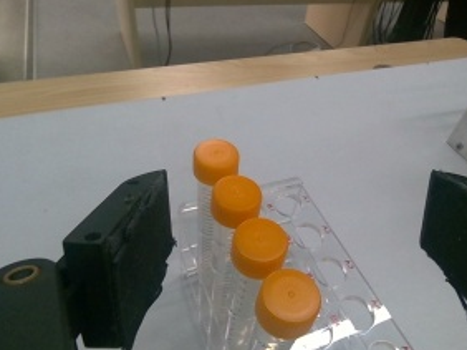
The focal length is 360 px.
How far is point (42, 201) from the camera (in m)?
0.278
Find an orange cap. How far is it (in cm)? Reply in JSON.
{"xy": [287, 304], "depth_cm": 11.5}
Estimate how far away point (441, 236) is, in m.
0.097
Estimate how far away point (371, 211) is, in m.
0.316
